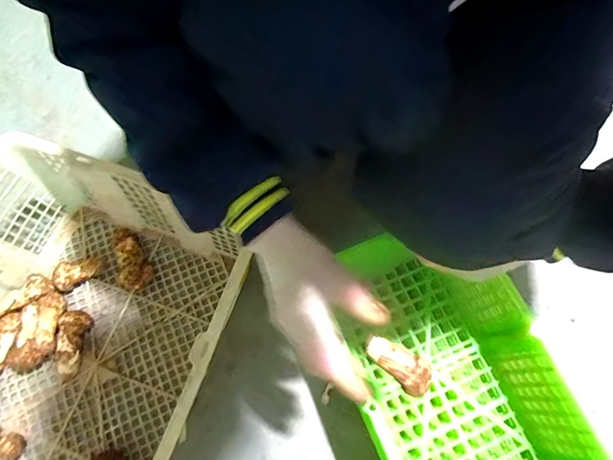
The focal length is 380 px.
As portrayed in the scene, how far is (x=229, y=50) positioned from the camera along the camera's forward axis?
0.26 metres

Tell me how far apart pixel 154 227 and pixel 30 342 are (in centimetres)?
22.0

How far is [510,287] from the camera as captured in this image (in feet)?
1.48

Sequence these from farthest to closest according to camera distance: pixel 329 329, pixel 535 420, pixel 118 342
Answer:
pixel 118 342, pixel 535 420, pixel 329 329

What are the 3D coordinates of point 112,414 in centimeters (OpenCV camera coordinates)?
(-26.2, 25.0, 51.4)

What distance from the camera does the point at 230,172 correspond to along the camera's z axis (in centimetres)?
29.7

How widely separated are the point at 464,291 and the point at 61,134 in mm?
690

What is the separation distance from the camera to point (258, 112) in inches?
10.76

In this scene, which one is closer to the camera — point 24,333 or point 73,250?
point 24,333

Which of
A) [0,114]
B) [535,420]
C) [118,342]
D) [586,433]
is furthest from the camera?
[0,114]

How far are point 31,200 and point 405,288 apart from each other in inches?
21.32

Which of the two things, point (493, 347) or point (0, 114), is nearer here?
point (493, 347)

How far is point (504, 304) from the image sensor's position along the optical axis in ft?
1.53

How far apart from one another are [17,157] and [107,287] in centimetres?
21.0

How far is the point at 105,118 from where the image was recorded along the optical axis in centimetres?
65.3

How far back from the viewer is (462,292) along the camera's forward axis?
541 millimetres

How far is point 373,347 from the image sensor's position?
395mm

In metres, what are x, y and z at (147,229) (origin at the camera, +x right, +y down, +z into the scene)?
(-0.249, -0.001, 0.597)

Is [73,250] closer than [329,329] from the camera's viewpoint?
No

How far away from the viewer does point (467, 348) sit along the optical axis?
1.682 feet

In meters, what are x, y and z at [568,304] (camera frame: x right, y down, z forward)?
(0.403, 0.115, 0.584)

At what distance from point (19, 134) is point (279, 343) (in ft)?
1.40

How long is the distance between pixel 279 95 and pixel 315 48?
39 mm
